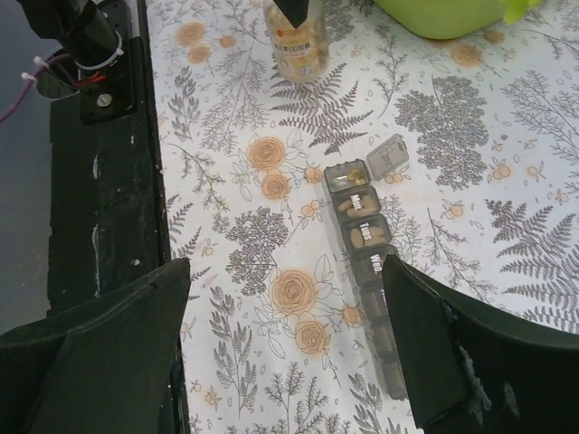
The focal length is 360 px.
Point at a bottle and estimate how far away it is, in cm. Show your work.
Position in the image: (300, 47)
Endpoints: (271, 42), (326, 36)
Span in the image = √((326 - 271)² + (42 - 36)²) = 55 px
Actual span ≈ 4.8 cm
Distance from the camera = focal length · actual span / span in the image = 360 · 4.8 / 55 = 31.4 cm
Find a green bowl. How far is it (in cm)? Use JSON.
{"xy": [432, 18], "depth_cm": 35.0}
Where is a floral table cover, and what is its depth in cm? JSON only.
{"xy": [479, 208], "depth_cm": 31.6}
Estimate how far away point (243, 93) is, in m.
0.404
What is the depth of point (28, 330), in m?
0.075
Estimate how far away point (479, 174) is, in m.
0.327
